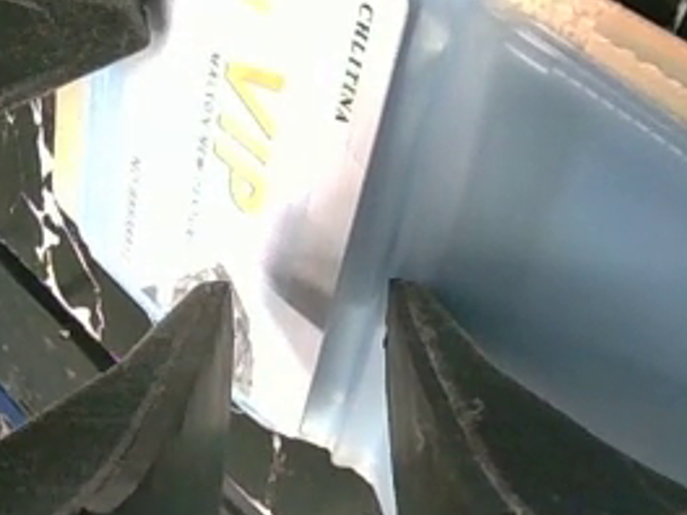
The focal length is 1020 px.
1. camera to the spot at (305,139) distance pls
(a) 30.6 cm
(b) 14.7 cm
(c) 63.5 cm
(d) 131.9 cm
b
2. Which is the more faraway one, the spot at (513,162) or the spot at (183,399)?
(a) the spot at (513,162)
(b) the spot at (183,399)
a
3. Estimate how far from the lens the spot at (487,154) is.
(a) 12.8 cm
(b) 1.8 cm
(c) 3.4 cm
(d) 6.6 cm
a
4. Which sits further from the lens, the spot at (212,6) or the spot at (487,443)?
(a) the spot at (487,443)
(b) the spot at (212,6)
b
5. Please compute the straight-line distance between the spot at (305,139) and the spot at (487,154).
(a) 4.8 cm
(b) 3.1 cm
b
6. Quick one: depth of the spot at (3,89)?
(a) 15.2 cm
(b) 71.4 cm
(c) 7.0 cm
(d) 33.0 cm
a
